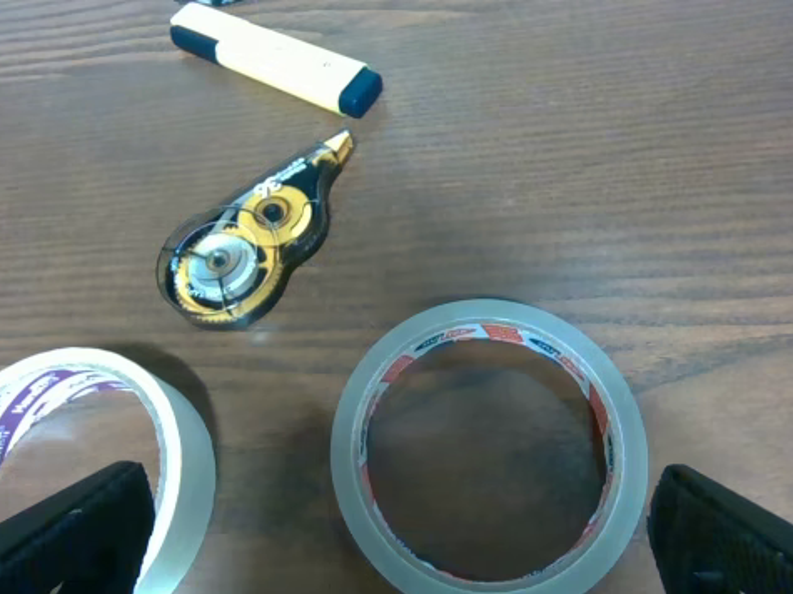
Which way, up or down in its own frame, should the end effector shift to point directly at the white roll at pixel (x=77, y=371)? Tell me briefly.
Go down.

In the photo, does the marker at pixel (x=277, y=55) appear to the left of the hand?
yes

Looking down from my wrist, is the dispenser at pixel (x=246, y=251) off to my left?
yes

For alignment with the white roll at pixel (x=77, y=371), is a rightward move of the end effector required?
no

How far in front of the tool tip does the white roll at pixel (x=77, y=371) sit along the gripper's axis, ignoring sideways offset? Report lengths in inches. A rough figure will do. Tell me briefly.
Still 3 inches.

